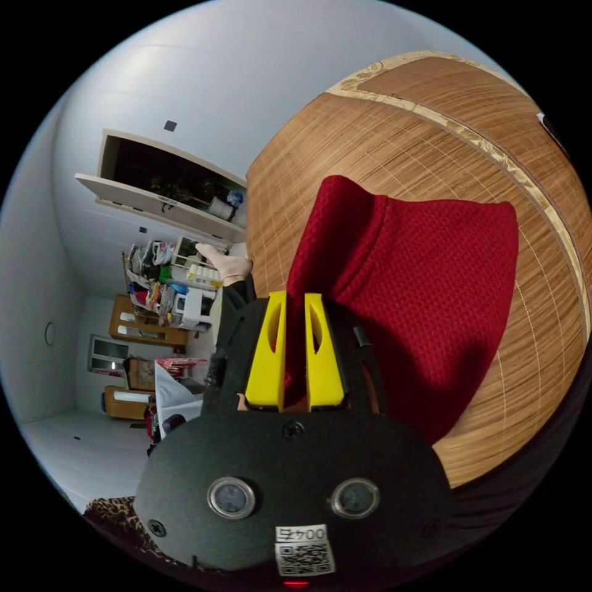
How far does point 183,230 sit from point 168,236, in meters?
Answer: They're about 0.28 m apart.
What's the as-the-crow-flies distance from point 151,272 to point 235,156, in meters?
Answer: Roughly 1.93 m in a straight line.
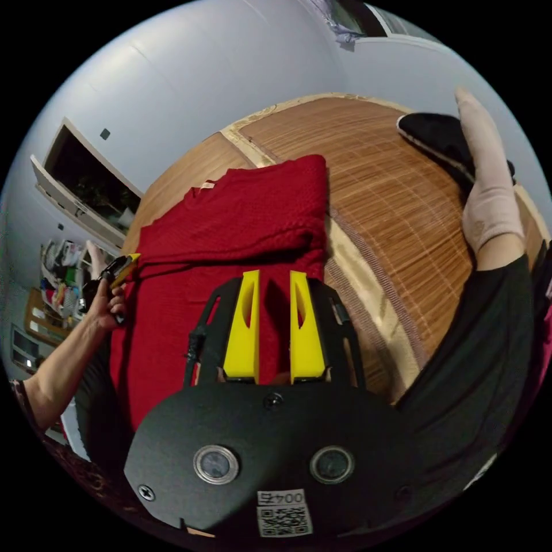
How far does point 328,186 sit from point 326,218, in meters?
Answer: They're about 0.08 m apart.
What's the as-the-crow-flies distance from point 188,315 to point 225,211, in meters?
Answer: Roughly 0.19 m in a straight line.
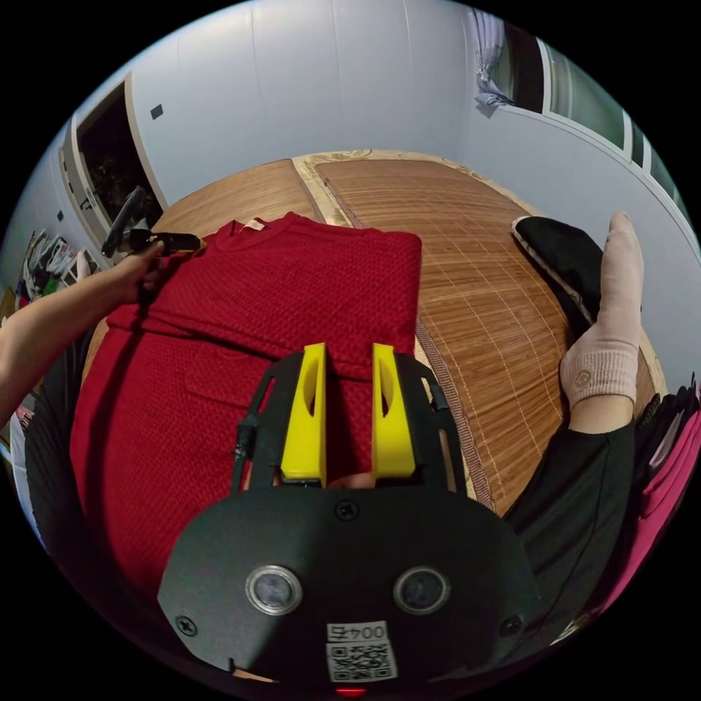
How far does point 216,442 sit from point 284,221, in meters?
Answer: They're about 0.38 m apart.
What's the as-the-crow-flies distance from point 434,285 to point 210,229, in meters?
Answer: Roughly 0.55 m in a straight line.
